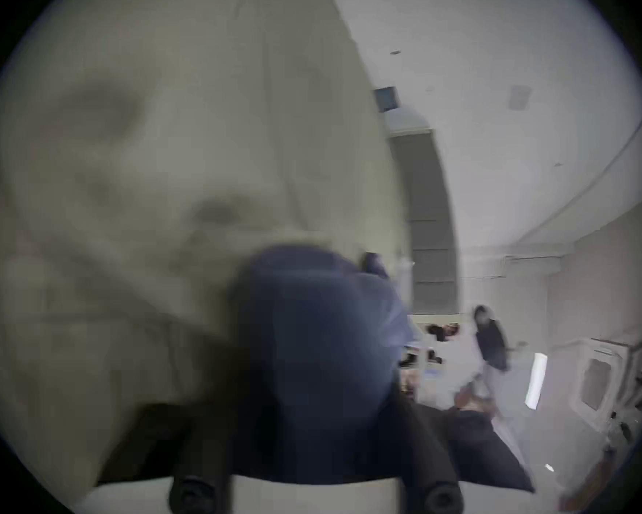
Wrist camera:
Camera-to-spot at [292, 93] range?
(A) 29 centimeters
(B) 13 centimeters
(B)
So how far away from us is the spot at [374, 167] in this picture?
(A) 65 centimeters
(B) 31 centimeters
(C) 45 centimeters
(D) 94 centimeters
(C)
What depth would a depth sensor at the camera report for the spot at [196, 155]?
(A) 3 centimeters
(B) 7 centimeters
(B)
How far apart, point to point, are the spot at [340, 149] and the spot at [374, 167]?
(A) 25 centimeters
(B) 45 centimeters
(A)
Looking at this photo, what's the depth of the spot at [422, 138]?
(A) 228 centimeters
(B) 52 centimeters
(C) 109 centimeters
(C)
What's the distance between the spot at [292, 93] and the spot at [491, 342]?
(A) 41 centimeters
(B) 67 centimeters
(A)
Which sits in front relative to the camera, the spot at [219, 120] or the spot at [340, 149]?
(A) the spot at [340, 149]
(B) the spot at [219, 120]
(B)
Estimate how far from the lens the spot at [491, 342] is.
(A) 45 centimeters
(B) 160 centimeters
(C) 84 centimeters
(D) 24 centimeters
(D)
